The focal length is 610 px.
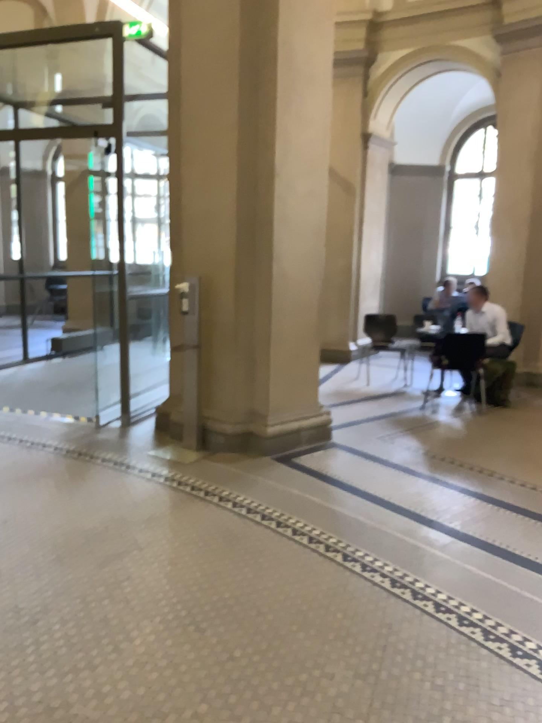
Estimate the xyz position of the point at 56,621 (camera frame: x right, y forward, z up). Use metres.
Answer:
(-0.89, 2.51, -1.08)

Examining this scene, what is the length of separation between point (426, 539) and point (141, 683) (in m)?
1.75

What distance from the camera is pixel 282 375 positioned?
4738 millimetres

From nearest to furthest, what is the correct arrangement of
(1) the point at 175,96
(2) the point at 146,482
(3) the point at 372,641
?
(3) the point at 372,641 → (2) the point at 146,482 → (1) the point at 175,96

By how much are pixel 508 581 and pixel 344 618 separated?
34.9 inches

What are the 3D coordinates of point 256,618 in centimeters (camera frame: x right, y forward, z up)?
(-6, 256, -109)

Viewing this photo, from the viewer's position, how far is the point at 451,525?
3502mm

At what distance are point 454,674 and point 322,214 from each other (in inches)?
134

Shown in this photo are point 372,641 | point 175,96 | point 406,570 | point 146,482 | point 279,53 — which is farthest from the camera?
point 175,96

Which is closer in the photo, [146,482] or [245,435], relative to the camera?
[146,482]

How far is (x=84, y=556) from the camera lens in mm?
3041

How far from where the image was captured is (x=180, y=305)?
191 inches

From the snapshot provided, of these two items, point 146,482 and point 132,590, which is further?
point 146,482

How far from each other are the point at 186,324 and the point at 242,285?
1.91 ft

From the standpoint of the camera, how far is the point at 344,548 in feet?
10.5

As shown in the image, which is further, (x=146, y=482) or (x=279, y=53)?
(x=279, y=53)

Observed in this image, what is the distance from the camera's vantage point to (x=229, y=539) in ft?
10.7

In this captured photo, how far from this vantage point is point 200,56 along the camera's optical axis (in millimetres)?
4449

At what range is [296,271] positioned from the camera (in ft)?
15.2

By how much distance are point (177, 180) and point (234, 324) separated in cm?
122

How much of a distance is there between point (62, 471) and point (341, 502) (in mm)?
1907

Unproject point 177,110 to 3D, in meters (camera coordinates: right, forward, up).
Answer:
(-0.72, 4.64, 1.90)

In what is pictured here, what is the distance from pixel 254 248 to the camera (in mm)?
4539
